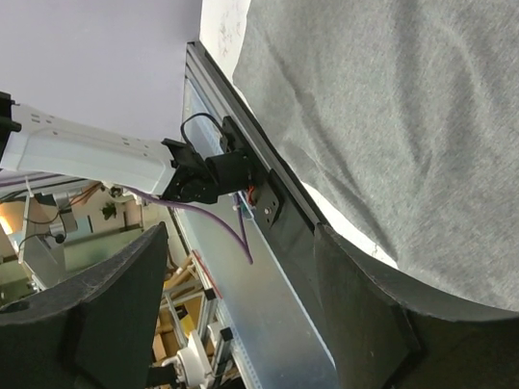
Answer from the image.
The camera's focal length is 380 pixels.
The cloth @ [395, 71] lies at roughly 31.0 centimetres from the camera.
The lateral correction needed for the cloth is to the right.
